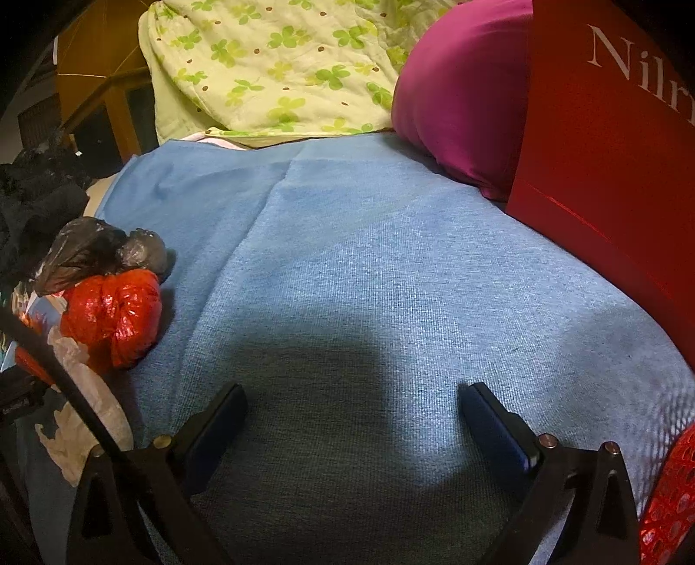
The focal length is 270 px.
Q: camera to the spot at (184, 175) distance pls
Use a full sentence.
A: Measured from the camera, the spot at (184, 175) is 38.3 cm away.
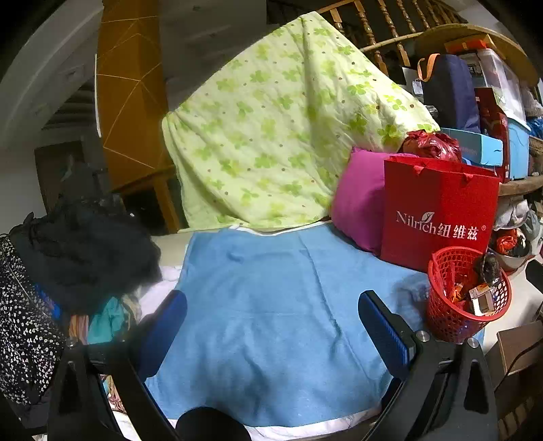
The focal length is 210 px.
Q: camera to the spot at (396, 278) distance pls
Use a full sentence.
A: Measured from the camera, the spot at (396, 278) is 51.8 cm away.
